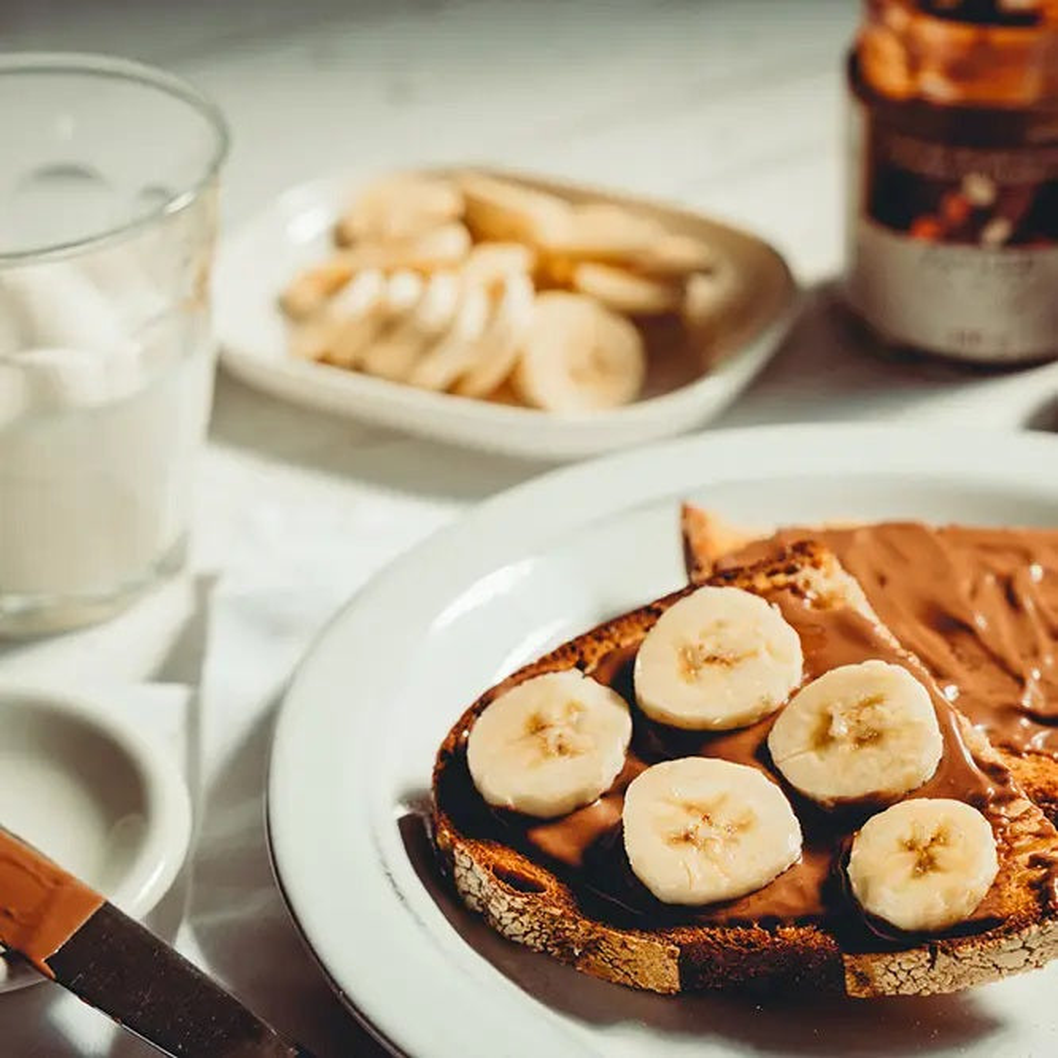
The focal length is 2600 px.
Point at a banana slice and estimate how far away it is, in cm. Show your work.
Position in the image: (858, 734)
Endpoints: (771, 753), (936, 718)
Apparent size = √((936 − 771)² + (753 − 718)²) = 169 px
True size ≈ 3.1 cm
Depth = focal length × true size / apparent size = 2600 × 3.1 / 169 = 47.7 cm
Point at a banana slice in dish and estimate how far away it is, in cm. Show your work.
Position in the image: (579, 356)
Endpoints: (525, 340), (645, 374)
Apparent size = √((645 − 525)² + (374 − 340)²) = 125 px
True size ≈ 3.1 cm
Depth = focal length × true size / apparent size = 2600 × 3.1 / 125 = 64.5 cm
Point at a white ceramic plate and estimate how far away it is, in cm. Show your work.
Position in the image: (458, 415)
Endpoints: (215, 310), (758, 367)
Apparent size = √((758 − 215)² + (367 − 310)²) = 546 px
True size ≈ 13.5 cm
Depth = focal length × true size / apparent size = 2600 × 13.5 / 546 = 64.3 cm
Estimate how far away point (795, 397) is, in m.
0.66
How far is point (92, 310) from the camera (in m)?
0.56
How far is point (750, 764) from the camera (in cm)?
48.8
